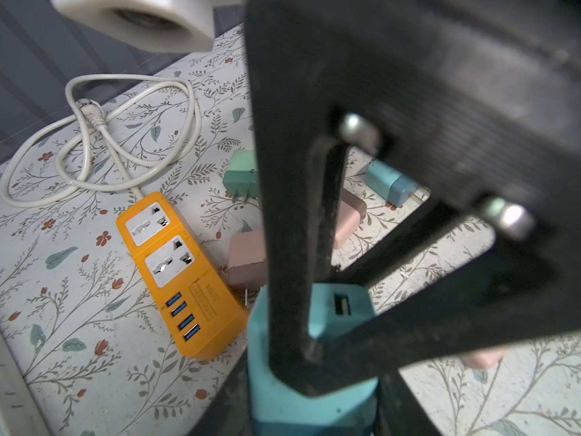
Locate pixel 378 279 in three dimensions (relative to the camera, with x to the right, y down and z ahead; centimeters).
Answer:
(3.4, 2.2, 9.2)

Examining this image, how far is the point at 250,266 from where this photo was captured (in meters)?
0.211

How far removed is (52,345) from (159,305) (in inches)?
4.68

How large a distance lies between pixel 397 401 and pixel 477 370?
0.527ft

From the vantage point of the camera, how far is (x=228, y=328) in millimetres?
192

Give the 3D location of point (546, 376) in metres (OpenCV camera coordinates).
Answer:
(0.183, 0.106, 0.158)

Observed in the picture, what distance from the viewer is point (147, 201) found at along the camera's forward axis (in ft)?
0.855

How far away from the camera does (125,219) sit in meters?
0.254

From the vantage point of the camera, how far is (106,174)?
0.339 meters

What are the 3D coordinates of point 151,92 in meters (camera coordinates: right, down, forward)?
(-0.224, -0.193, 0.420)

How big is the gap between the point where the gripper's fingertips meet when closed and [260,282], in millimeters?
118

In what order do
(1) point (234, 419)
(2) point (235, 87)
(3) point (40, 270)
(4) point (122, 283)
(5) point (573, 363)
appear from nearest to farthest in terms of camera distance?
1. (1) point (234, 419)
2. (5) point (573, 363)
3. (4) point (122, 283)
4. (3) point (40, 270)
5. (2) point (235, 87)

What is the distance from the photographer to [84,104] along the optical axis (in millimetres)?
347

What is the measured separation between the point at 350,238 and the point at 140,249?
0.194 metres

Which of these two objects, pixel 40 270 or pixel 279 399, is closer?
pixel 279 399

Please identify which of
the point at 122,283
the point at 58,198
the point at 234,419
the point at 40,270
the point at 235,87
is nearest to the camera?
the point at 234,419

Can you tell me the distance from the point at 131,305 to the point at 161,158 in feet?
0.591

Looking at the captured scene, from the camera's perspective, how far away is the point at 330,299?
0.080 meters

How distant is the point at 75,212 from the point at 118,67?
28.1 centimetres

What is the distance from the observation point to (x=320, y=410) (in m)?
0.073

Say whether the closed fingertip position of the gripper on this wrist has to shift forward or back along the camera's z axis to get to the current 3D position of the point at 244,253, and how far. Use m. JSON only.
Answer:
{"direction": "forward", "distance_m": 0.123}

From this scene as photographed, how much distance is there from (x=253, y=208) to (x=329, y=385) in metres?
0.224

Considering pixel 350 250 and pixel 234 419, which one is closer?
pixel 234 419

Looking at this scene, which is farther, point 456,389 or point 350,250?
point 350,250

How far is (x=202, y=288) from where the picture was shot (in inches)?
8.05

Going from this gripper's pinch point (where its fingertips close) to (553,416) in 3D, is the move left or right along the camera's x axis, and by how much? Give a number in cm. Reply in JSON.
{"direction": "right", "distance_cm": 16.7}

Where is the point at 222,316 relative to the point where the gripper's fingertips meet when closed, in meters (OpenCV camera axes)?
(-0.059, 0.020, 0.096)
